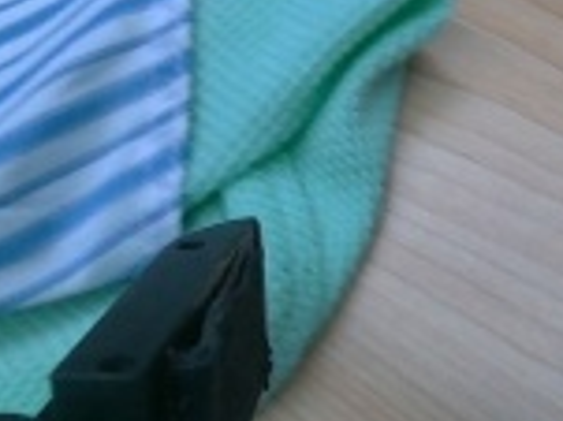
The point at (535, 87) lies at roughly 16.6 cm from the camera.
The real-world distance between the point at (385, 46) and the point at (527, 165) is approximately 3.7 cm.
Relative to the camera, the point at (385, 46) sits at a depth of 15.7 cm.
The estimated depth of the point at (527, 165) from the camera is 15.7 cm.
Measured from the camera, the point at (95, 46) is 15.8 cm away.
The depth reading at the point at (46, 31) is 16.8 cm.
